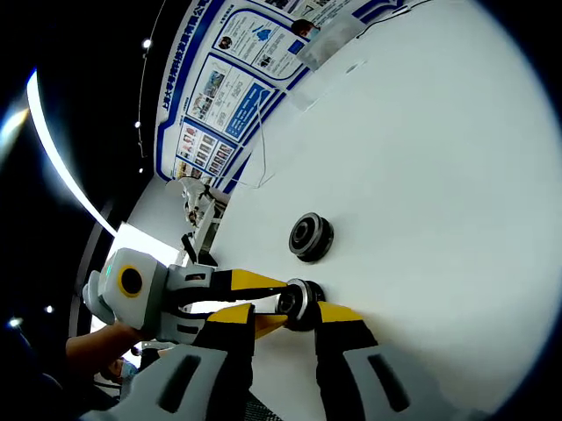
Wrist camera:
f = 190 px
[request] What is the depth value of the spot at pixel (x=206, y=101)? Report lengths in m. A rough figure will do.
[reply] About 2.10 m
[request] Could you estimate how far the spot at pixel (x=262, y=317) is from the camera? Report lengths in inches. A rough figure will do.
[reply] About 5 in
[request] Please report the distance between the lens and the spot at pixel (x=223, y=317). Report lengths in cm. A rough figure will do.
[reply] About 8 cm
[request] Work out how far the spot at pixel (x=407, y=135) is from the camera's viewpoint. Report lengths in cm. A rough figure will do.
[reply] About 13 cm
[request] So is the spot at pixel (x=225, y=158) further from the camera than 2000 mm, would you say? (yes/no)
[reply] Yes
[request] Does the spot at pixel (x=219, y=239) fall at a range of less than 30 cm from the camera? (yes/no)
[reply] No
